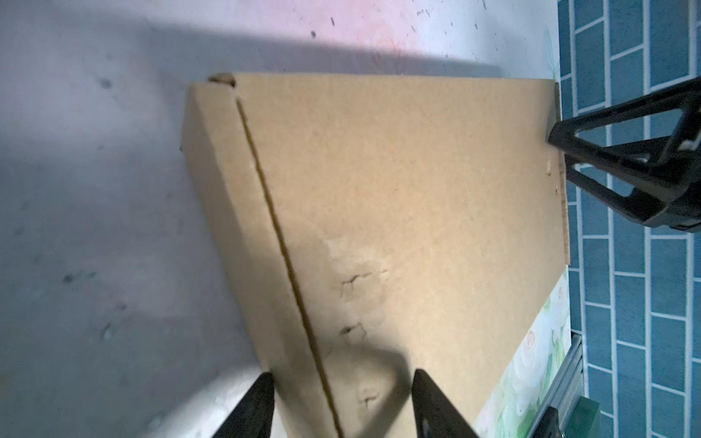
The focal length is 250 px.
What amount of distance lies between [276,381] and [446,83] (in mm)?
148

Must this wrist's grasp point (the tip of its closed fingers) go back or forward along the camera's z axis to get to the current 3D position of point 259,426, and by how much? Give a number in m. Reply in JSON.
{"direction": "back", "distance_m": 0.020}

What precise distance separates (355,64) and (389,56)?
1.37 inches

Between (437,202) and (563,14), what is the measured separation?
0.614 meters

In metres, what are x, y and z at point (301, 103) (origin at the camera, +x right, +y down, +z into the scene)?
(-0.012, -0.039, 0.075)

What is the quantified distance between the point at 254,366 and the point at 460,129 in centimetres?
14.8

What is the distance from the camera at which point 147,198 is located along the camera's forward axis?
0.091m

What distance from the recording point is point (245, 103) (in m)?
0.066

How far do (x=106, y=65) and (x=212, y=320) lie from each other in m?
0.093

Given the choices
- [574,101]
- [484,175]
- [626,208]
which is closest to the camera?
[484,175]

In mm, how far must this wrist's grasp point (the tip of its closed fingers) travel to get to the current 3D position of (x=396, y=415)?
26

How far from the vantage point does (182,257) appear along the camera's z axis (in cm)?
9.7

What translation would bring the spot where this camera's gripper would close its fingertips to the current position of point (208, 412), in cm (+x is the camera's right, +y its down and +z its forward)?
(-5.5, 1.7, 0.8)

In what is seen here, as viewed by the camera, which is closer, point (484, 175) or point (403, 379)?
point (403, 379)

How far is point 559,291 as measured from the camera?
1.379ft

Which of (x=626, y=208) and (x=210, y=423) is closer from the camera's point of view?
(x=210, y=423)

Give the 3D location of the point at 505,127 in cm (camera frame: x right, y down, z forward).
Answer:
(10.6, -6.7, 15.8)

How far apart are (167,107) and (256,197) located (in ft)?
0.201

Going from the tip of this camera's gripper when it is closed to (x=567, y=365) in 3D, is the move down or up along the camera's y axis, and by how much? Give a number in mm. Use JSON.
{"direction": "down", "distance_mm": 169}

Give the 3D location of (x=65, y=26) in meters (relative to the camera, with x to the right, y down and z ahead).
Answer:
(-0.087, -0.064, 0.079)

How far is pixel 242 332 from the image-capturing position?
0.361ft

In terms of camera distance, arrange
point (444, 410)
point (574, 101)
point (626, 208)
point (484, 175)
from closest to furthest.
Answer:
1. point (444, 410)
2. point (484, 175)
3. point (626, 208)
4. point (574, 101)

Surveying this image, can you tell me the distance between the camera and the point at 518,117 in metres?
0.171

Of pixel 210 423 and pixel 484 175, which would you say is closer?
pixel 210 423

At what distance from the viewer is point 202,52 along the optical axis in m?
0.101

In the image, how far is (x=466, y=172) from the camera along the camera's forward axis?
0.421 feet

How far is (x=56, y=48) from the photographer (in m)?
0.077
